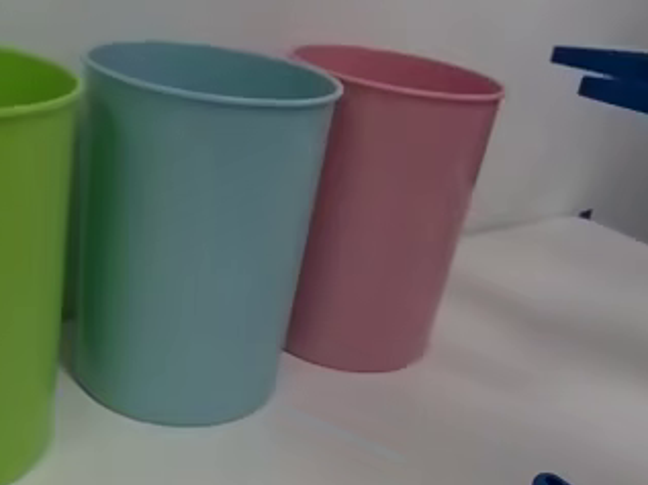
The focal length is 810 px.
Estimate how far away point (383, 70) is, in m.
0.677
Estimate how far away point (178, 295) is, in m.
0.497
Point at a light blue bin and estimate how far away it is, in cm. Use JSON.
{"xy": [193, 203], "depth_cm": 46.7}
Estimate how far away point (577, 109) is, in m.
0.999
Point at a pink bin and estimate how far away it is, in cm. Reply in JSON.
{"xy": [405, 158], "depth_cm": 55.6}
